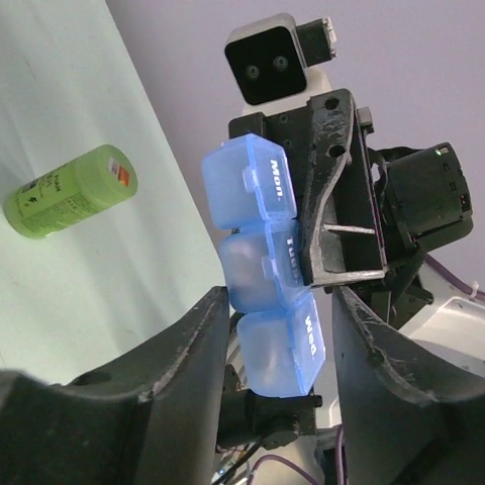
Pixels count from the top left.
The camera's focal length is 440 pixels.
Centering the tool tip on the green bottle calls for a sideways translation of 15.6 cm to the left.
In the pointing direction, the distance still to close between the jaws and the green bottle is 18.3 cm.
